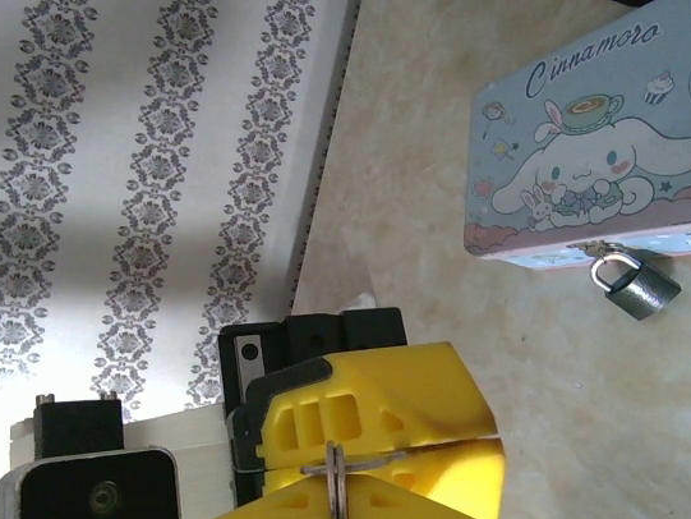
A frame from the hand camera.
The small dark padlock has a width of 3.0 centimetres.
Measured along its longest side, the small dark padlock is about 4.9 centimetres.
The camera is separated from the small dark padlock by 30.7 centimetres.
